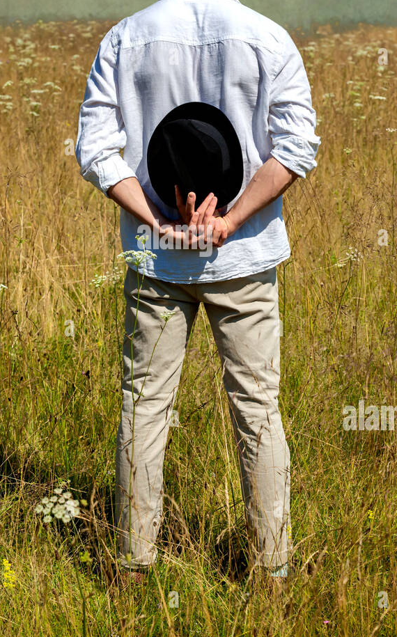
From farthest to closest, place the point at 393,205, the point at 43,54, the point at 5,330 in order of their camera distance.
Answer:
the point at 43,54
the point at 393,205
the point at 5,330

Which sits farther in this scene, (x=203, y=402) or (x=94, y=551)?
(x=203, y=402)

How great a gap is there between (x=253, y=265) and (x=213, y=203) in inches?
8.2

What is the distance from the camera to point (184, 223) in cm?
216

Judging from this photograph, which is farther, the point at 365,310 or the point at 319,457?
the point at 365,310

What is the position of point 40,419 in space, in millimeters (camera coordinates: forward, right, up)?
(3027, -625, -397)

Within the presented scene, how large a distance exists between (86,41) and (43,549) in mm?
9058

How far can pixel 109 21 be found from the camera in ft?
43.6

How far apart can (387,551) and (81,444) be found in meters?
1.16

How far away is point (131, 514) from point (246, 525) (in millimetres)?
354

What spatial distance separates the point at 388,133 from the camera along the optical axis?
5.93 metres

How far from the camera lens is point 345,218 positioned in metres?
4.53

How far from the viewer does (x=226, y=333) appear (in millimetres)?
2188

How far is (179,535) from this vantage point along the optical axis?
7.11 ft

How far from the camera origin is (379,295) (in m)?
3.72

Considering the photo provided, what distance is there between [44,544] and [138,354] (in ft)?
2.29

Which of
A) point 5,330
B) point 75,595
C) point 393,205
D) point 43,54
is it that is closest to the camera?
point 75,595

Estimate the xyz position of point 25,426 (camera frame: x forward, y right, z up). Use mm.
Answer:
(2968, -669, -416)

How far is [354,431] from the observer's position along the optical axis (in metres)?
2.86

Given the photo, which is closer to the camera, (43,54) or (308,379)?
(308,379)

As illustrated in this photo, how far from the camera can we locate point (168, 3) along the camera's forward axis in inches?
81.9

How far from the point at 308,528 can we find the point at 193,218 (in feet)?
3.43

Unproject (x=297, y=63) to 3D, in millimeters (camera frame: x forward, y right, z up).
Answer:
(2069, 271, 701)
